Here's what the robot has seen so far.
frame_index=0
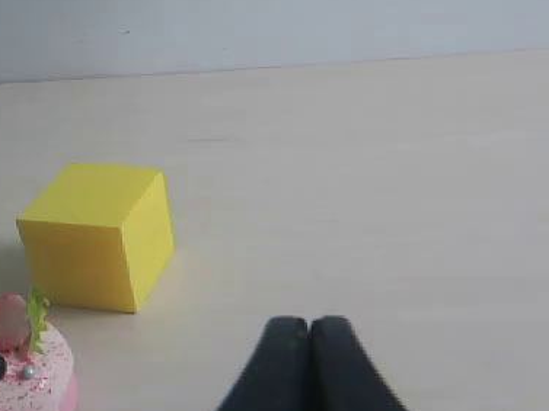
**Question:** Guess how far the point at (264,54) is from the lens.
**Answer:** Roughly 67.7 cm.

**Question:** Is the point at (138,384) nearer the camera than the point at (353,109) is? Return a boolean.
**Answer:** True

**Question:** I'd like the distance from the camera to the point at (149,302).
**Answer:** Roughly 40.8 cm.

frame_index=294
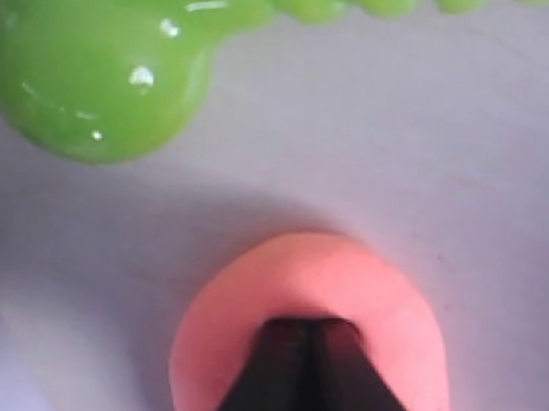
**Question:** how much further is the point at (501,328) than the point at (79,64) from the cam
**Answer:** Roughly 3.4 cm.

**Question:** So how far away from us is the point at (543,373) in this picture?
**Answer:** Roughly 12.9 cm.

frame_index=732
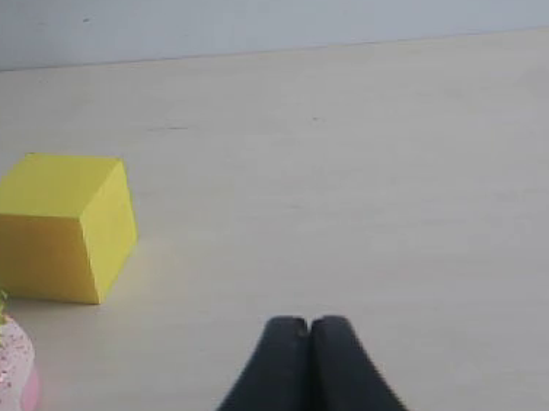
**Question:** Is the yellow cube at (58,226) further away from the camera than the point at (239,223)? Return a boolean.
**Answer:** False

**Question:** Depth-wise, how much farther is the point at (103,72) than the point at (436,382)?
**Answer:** Roughly 31.2 cm.

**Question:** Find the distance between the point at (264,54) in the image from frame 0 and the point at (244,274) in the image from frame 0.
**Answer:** Roughly 31.2 cm.

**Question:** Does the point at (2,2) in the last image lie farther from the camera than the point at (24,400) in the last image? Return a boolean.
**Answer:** True

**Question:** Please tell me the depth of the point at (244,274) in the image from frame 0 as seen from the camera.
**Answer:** Roughly 42.5 cm.

